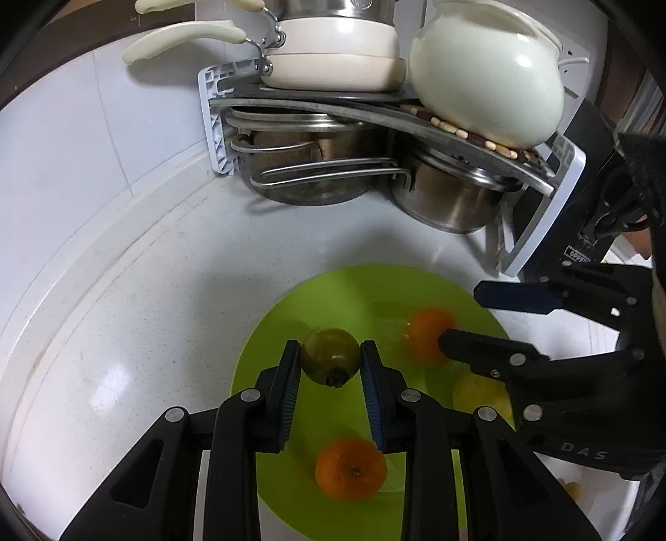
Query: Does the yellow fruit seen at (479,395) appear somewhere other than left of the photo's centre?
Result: yes
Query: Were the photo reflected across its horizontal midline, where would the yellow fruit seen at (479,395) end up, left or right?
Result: right
